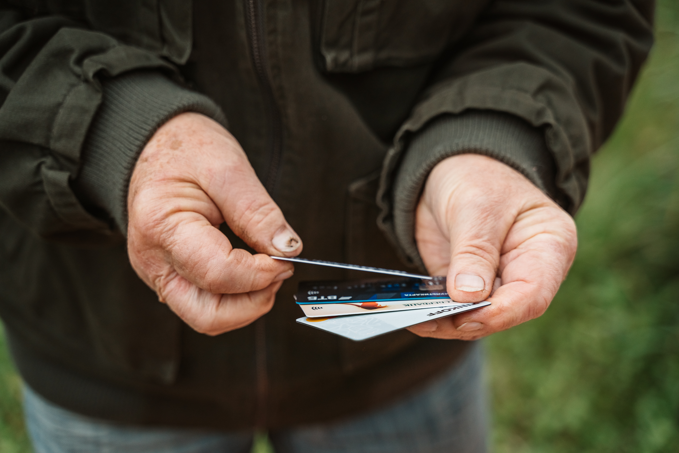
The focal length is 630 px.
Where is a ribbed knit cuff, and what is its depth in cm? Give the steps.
Position in the image: (461, 141)
Edge pixels: (393, 193), (538, 129)
Size in the image = √((538 − 393)² + (193 − 129)²) = 158 px
Real size ≈ 9.0 cm
Distance from the camera = focal length × real size ÷ size in the image = 630 × 9.0 ÷ 158 = 35.9 cm
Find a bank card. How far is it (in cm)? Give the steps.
Position in the image: (383, 320)
Edge pixels: (298, 322), (490, 304)
Size in the image = √((490 − 298)² + (322 − 304)²) = 193 px
Real size ≈ 8.9 cm
Distance from the camera = focal length × real size ÷ size in the image = 630 × 8.9 ÷ 193 = 29.1 cm
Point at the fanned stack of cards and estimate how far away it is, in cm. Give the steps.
Position in the image: (375, 304)
Edge pixels: (300, 307), (487, 301)
Size in the image = √((487 − 300)² + (307 − 301)²) = 187 px
Real size ≈ 9.4 cm
Distance from the camera = focal length × real size ÷ size in the image = 630 × 9.4 ÷ 187 = 31.7 cm
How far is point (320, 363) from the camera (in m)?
0.423
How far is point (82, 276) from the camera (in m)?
0.388
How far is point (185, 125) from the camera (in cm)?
32.0
